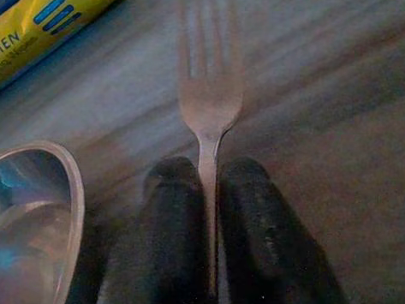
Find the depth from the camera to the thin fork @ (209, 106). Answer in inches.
5.5 in
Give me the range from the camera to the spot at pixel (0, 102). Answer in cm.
31.3 cm
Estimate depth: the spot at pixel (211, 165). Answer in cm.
11.8 cm
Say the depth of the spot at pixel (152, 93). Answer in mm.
171 mm
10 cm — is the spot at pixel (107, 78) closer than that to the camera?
no
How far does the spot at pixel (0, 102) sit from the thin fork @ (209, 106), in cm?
25.9 cm
